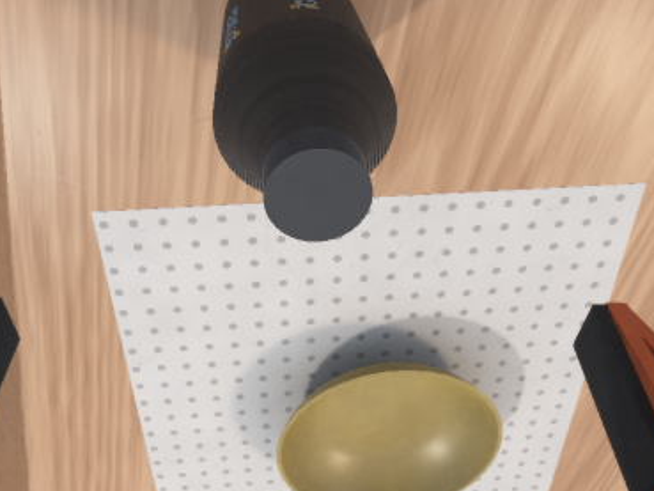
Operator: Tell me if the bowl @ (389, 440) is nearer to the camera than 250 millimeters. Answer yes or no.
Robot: no
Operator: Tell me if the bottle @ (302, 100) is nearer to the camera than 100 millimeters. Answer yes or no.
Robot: no
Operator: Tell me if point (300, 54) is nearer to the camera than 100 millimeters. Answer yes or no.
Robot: no
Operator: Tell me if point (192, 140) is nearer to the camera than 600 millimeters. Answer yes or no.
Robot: yes
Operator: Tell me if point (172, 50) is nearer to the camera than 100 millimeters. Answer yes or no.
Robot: no
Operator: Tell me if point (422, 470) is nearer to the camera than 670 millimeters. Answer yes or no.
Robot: yes
